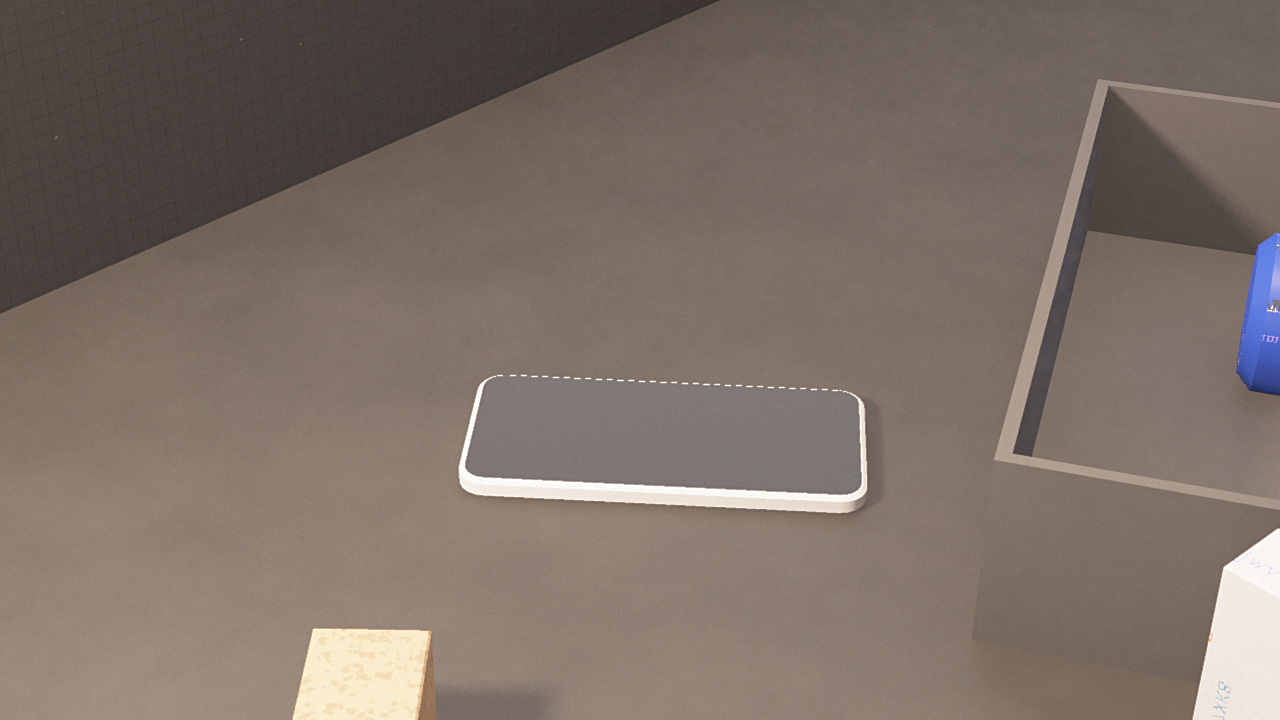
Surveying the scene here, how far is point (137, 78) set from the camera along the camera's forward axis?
104.0 cm

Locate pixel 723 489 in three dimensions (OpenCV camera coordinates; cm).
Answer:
(3.1, 4.8, 77.0)

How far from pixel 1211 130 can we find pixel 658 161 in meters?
0.26

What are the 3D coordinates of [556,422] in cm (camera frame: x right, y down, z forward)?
(-3.2, 2.4, 80.5)

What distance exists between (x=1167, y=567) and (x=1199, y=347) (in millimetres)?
213

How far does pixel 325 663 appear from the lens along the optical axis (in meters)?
0.63

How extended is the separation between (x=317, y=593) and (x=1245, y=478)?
0.35m

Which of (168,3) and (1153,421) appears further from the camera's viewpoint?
(168,3)

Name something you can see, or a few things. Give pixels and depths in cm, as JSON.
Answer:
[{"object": "phone", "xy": [666, 444], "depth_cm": 79.4}]

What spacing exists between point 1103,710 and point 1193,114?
324mm

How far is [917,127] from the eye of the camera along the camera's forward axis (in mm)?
1041

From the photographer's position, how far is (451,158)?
39.67 inches

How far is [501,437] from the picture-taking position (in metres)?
0.80

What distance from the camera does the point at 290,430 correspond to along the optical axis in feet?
2.67

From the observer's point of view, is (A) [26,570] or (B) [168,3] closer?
(A) [26,570]

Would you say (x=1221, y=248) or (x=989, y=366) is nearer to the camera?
(x=989, y=366)

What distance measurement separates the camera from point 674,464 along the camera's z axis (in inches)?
30.82

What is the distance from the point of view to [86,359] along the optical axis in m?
0.85
